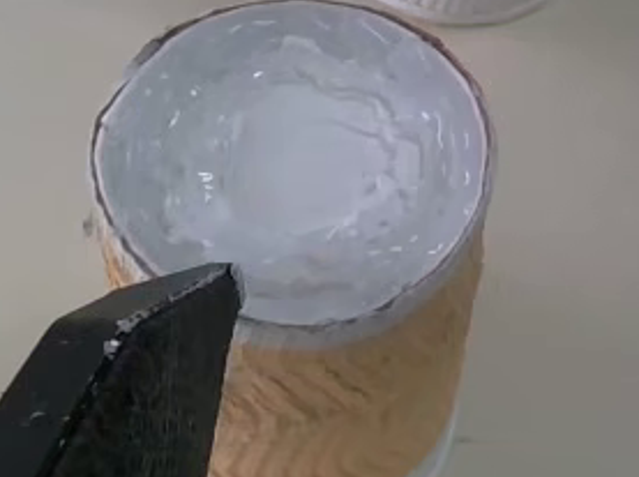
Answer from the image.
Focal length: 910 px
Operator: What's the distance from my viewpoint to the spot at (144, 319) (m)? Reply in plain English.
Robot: The spot at (144, 319) has a depth from the camera of 0.08 m.
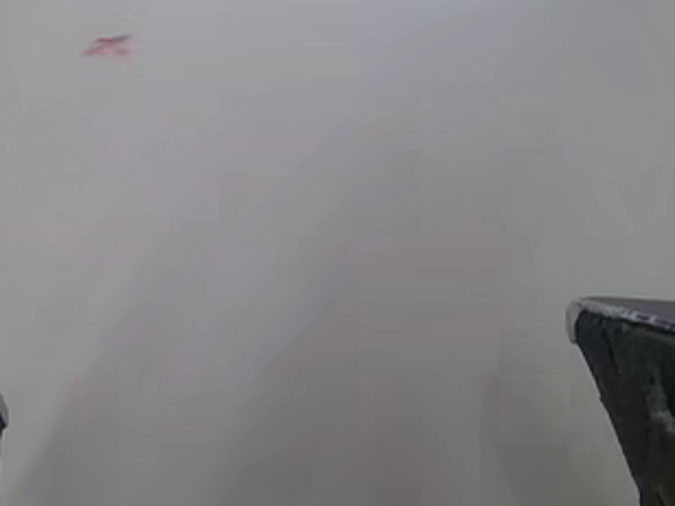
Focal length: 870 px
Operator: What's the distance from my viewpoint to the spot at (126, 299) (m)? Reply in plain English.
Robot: The spot at (126, 299) has a depth from the camera of 0.16 m.
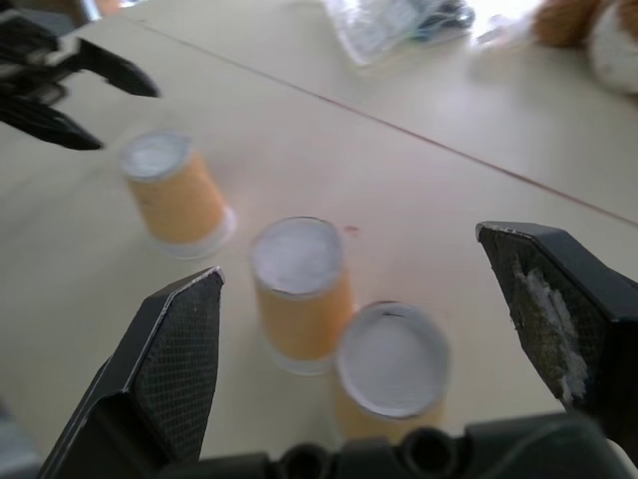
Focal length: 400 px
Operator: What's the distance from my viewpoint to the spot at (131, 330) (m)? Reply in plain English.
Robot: The spot at (131, 330) has a depth from the camera of 0.07 m.
